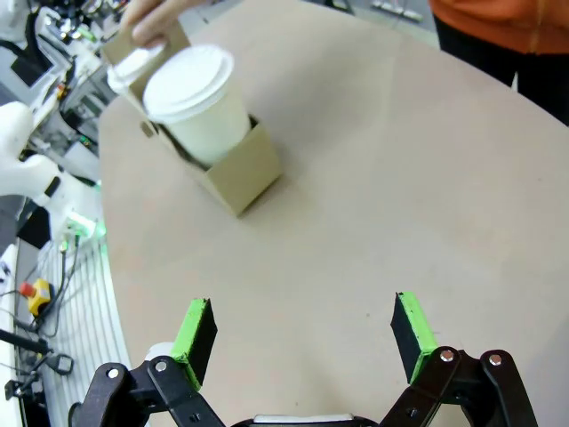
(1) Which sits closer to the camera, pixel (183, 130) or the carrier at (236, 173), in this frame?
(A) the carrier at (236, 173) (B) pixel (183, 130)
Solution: B
